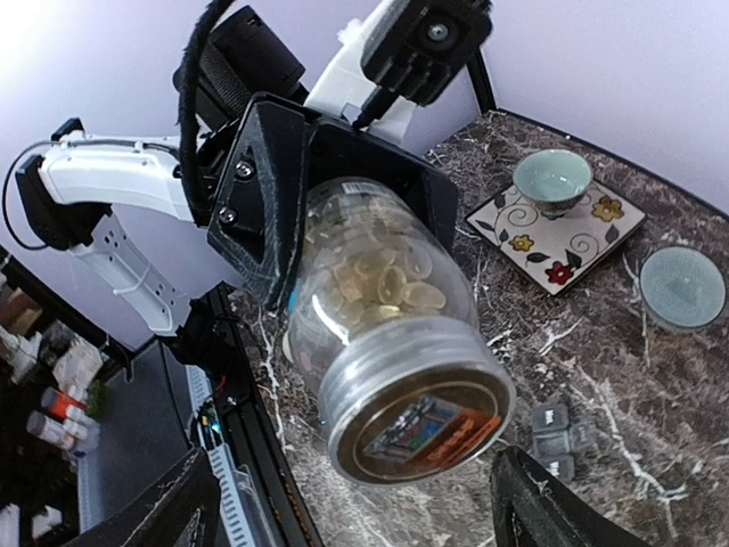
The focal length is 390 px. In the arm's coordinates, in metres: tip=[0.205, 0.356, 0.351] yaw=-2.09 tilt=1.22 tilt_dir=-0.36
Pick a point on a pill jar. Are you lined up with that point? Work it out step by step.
Pill jar: pixel (376, 309)
Going straight down, the gripper lands at: (489, 532)
Error right in the image ≈ 0.021 m, ignoring height (the point only appears left of the landing spot because of the viewpoint)
Error up in the image ≈ 0.024 m
Image right, in the arm's axes = (cos(yaw), sin(yaw)) = (cos(-2.09), sin(-2.09)) = (-0.496, -0.868)
Image up, in the arm's axes = (-sin(yaw), cos(yaw)) = (0.868, -0.496)
Move = error right * image right + error up * image up = 0.021 * (-0.496, -0.868) + 0.024 * (0.868, -0.496) = (0.010, -0.030) m
Goal = tip + move = (0.205, 0.356) + (0.010, -0.030) = (0.215, 0.326) m
Distance to move = sqrt(0.010^2 + (-0.030)^2) = 0.032 m
Lined up (within 0.02 m)? 0.032 >= 0.02, so no
